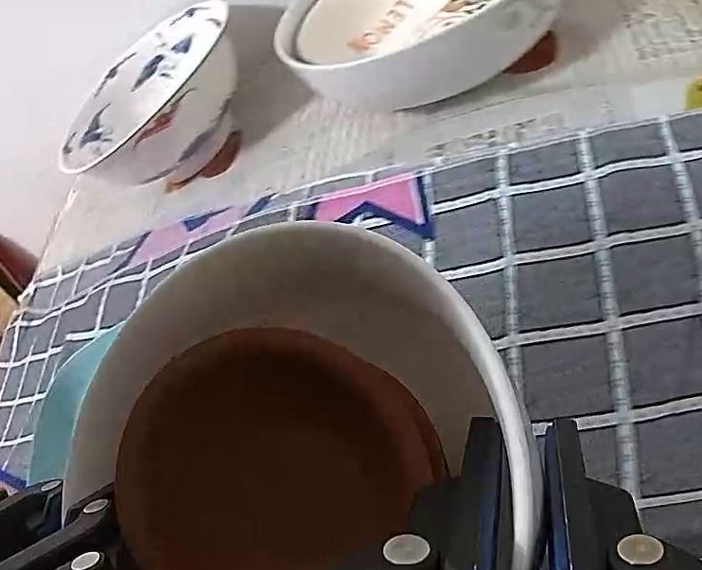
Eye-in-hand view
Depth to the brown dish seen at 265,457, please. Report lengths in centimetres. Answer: 12.6 centimetres
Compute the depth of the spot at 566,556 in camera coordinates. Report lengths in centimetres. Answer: 7.4 centimetres
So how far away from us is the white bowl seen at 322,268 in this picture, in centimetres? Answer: 14.0 centimetres
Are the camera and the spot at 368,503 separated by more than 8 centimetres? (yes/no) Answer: Yes
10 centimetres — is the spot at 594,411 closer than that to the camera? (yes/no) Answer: No
